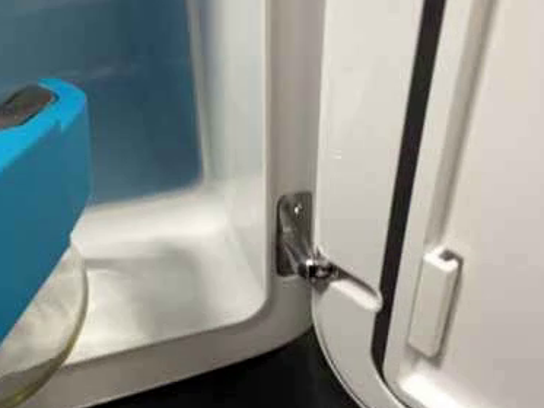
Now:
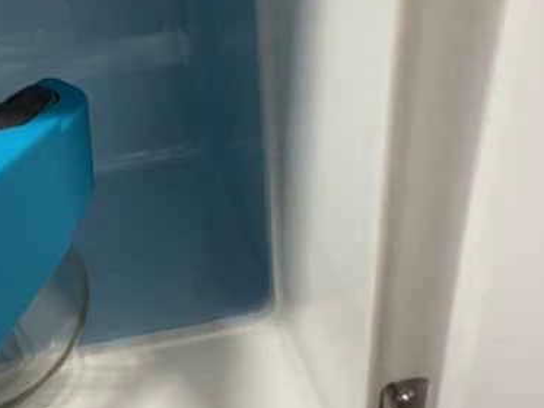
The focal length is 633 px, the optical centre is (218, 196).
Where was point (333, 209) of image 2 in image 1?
[241, 68]
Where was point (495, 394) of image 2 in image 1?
[347, 181]
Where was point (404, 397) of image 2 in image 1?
[295, 210]
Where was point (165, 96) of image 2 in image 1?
[112, 22]
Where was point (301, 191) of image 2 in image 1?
[221, 67]
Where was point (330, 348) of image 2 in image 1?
[244, 189]
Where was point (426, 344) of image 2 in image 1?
[307, 163]
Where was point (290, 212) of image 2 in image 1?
[215, 89]
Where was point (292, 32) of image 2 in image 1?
out of view
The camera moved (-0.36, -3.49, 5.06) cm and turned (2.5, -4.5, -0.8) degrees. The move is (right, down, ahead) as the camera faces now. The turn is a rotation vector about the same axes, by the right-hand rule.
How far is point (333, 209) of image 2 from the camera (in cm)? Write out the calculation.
Same point in image 1: (241, 68)
Lens distortion: small
Without the rotation = (241, 68) rotated by (-2.5, 4.5, 0.8) degrees = (292, 97)
Parallax in y = 97 - 209 = -112 px
Pixels from centre = 97 - 196 = -99 px
Depth = (focal length · move down - pixels from centre · move ahead) / parallax = (633 · (-3.49) - (-99) · 5.06) / (-112) = (-2209.17 - (-500.94)) / (-112) = -1708.23 / (-112) = 15.3 cm
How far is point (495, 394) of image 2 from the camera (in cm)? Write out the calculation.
Same point in image 1: (347, 181)
Lens distortion: small
Without the rotation = (347, 181) rotated by (-2.5, 4.5, 0.8) degrees = (400, 211)
Parallax in y = 211 - 394 = -183 px
Pixels from centre = 211 - 196 = 15 px
Depth = (focal length · move down - pixels from centre · move ahead) / parallax = (633 · (-3.49) - 15 · 5.06) / (-183) = (-2209.17 - 75.9) / (-183) = -2285.07 / (-183) = 12.5 cm
